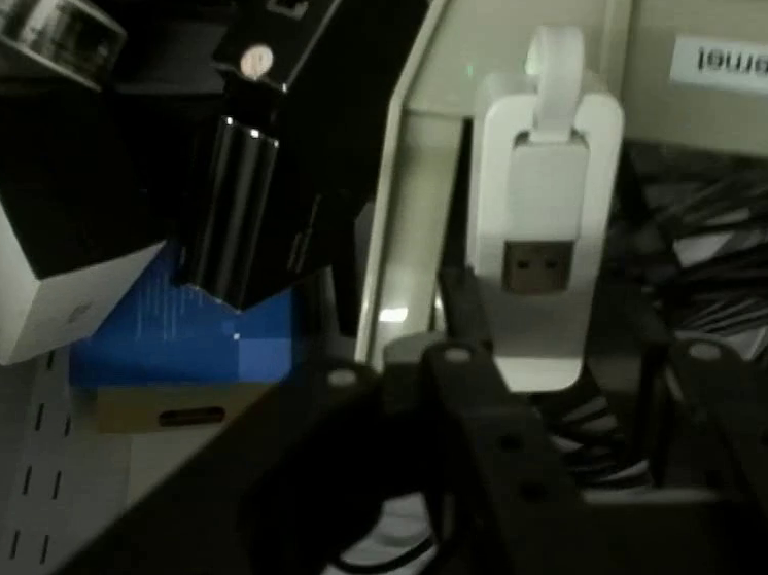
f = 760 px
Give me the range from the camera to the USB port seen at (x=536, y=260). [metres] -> 0.16m.
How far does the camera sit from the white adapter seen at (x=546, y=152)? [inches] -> 6in.
